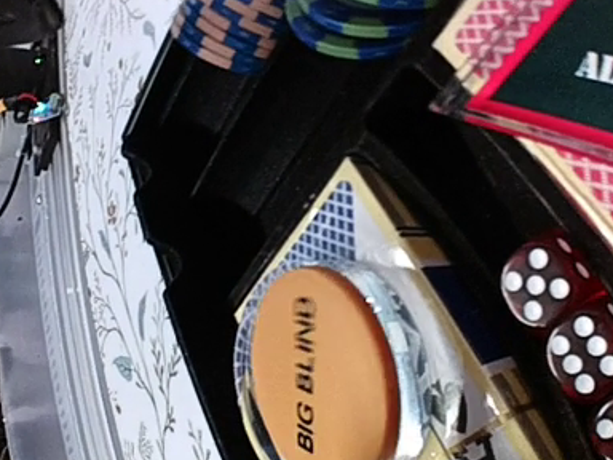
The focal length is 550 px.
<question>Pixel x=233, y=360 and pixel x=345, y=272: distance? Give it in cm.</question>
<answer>5.3</answer>
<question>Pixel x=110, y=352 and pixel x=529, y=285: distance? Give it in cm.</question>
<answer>28.6</answer>
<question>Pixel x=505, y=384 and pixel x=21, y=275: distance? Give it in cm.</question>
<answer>56.8</answer>
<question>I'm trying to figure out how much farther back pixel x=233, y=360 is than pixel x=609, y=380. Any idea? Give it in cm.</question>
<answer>6.3</answer>
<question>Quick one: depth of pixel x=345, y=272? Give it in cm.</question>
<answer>10.9</answer>
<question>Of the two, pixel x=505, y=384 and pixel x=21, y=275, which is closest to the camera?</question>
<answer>pixel x=505, y=384</answer>
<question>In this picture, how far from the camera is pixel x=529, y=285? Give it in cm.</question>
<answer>9.4</answer>
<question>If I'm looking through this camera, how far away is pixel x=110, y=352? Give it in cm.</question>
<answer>32.0</answer>
